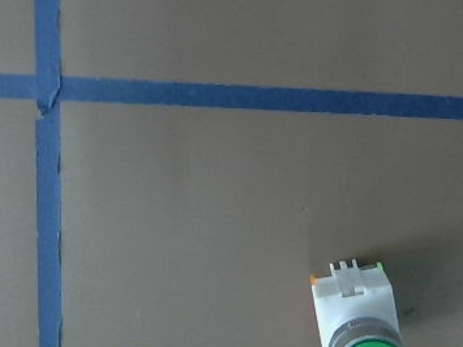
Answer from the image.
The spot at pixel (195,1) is zero inches above the tabletop.
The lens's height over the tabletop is ten inches.
